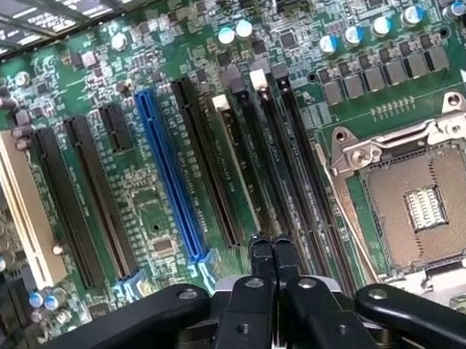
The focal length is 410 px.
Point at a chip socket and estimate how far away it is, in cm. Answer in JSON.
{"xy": [421, 194], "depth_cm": 20.1}
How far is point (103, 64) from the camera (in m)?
0.217
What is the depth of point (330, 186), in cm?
20.6
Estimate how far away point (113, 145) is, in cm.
20.7
